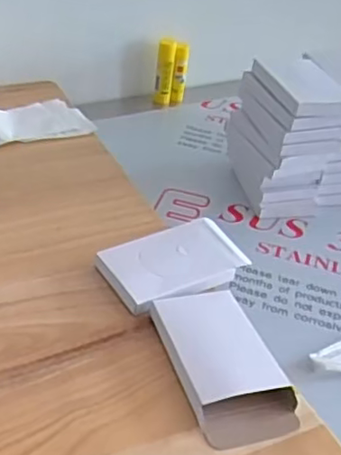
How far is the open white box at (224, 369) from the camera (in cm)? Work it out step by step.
Endpoints: (196, 294), (262, 441)
Actual size ≈ 14.7 cm
Apparent size = √((262 − 196)² + (441 − 294)²) = 161 px
Focal length ≈ 600 px
Depth = focal length × actual size / apparent size = 600 × 14.7 / 161 = 54.8 cm
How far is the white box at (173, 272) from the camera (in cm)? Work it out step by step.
Endpoints: (109, 284), (233, 242)
Actual size ≈ 14.2 cm
Apparent size = √((233 − 109)² + (284 − 242)²) = 131 px
Depth = focal length × actual size / apparent size = 600 × 14.2 / 131 = 65.0 cm
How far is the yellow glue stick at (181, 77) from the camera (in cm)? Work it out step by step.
Endpoints: (184, 42), (176, 105)
Actual size ≈ 11.3 cm
Apparent size = √((184 − 176)² + (105 − 42)²) = 64 px
Depth = focal length × actual size / apparent size = 600 × 11.3 / 64 = 105.9 cm
